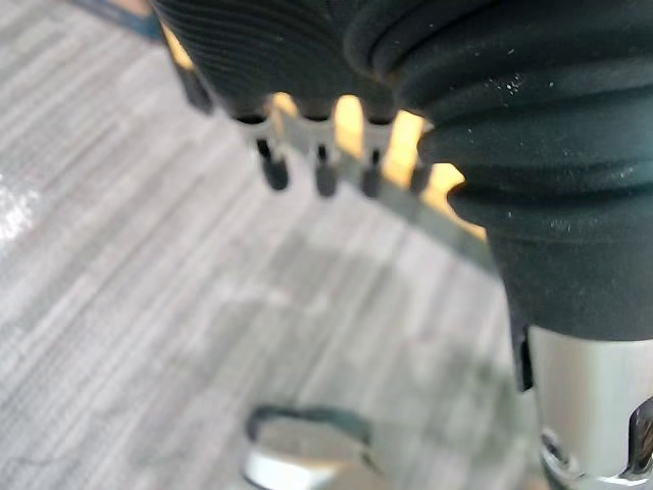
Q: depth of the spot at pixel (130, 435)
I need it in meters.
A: 0.433 meters.
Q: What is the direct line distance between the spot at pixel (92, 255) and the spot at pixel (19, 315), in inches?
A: 4.9 inches.
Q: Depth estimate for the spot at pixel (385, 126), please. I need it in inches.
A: 5.5 inches.
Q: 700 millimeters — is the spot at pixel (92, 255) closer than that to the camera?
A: Yes.
